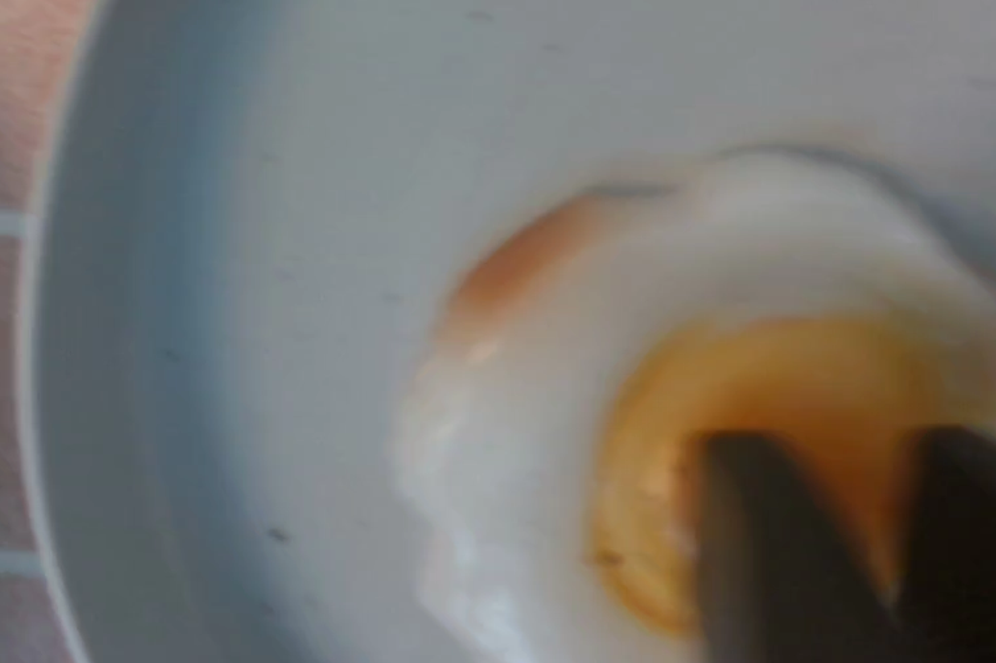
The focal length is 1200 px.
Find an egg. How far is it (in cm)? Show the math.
Location: (749, 299)
Endpoints: (427, 543), (973, 271)
Apparent size = √((973 - 427)² + (543 - 271)²) = 610 px
Physical size ≈ 6.6 cm
Distance = focal length · physical size / apparent size = 1200 · 6.6 / 610 = 13.0 cm
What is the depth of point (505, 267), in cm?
13.0
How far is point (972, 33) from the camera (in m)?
0.126
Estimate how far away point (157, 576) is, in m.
0.134
